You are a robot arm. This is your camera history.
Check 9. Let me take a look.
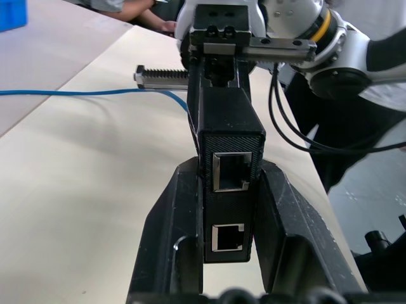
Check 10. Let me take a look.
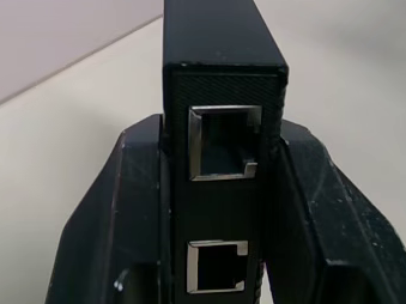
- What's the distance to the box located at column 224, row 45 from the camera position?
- Close to 0.075 m.
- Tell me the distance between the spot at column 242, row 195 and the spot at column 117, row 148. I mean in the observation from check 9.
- Estimated: 0.228 m.
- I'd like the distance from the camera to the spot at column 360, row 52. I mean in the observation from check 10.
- About 0.240 m from the camera.
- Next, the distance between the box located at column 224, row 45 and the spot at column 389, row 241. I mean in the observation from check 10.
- Just about 0.037 m.
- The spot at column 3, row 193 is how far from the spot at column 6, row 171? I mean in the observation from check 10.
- The distance is about 0.010 m.
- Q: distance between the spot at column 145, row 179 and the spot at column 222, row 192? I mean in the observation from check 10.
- It comes to 0.014 m.
